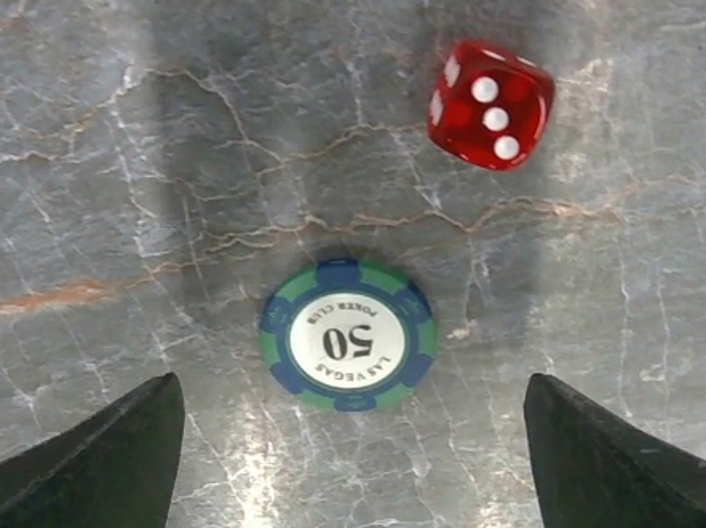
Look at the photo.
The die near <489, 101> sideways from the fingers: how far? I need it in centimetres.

Probably 2.3 cm right.

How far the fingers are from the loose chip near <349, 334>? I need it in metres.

Looks like 0.014 m.

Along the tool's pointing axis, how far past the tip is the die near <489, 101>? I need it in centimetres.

Close to 1.7 cm.

